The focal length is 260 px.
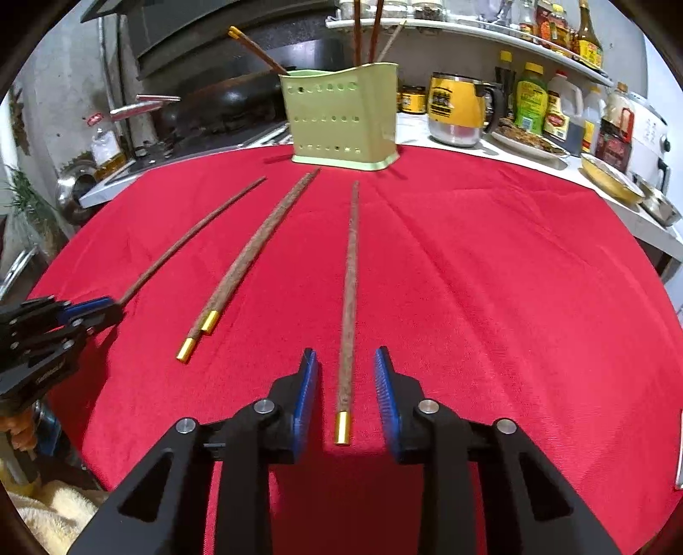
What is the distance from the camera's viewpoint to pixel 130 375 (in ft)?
0.428

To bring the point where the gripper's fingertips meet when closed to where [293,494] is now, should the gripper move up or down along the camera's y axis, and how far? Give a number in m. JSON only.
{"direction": "down", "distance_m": 0.054}

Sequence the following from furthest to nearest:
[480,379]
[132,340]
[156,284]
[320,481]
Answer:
[156,284], [132,340], [480,379], [320,481]

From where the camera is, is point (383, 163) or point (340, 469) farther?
point (383, 163)

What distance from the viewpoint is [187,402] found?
12.0 centimetres

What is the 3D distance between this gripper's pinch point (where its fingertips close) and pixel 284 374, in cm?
3.3

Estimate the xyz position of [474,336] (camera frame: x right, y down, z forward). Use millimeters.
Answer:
(75, 26, 137)

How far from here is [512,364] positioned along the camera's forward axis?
12.2cm

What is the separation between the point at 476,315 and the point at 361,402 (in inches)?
3.43

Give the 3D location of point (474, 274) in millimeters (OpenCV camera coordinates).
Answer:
(91, -12, 169)

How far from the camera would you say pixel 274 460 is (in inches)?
2.46

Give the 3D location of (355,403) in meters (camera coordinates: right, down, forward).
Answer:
(0.005, 0.054, 0.119)

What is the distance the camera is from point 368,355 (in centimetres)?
13.6

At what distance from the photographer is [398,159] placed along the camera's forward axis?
1.050ft

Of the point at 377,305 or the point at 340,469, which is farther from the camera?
the point at 377,305

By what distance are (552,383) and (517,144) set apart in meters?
0.467

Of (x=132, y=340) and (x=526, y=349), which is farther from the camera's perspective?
(x=132, y=340)

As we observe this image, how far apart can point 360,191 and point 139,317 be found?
241 mm

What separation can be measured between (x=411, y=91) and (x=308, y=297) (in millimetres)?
726

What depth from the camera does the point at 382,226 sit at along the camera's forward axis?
21.3 centimetres

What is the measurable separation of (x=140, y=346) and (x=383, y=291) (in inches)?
7.07

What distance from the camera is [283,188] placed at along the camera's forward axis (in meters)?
0.280

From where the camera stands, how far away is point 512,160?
13.82 inches

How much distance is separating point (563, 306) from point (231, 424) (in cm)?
20.9

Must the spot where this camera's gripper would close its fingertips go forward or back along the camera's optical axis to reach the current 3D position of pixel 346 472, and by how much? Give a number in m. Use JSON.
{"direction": "back", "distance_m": 0.033}

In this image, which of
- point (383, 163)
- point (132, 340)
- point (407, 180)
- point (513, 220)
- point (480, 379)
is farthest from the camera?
point (383, 163)

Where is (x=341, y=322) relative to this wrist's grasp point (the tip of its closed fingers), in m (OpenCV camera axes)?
(-0.003, -0.019, 0.022)
